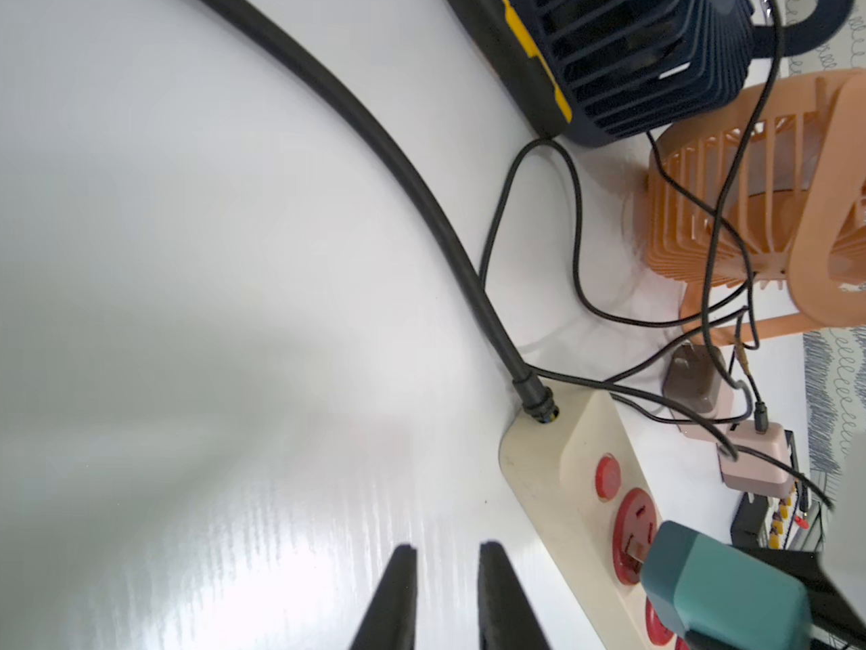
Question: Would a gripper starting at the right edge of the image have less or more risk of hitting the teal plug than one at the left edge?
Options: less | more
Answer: more

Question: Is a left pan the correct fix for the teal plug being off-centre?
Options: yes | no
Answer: no

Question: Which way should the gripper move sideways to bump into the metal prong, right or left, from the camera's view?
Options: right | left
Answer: right

